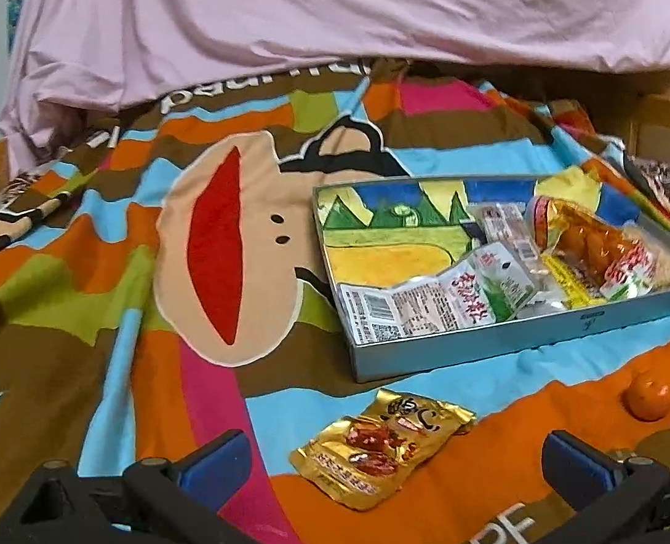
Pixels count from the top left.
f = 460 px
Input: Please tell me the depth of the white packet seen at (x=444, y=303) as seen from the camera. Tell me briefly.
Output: The depth is 0.349 metres.
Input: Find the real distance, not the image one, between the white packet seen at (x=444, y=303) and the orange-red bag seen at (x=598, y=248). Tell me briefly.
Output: Estimated: 0.151 metres.
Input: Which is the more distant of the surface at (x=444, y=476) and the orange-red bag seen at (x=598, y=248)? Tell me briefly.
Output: The orange-red bag seen at (x=598, y=248).
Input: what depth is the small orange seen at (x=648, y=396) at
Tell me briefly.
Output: I'd say 0.231 metres.
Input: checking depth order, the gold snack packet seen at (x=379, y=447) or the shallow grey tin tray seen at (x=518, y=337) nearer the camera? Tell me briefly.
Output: It's the gold snack packet.
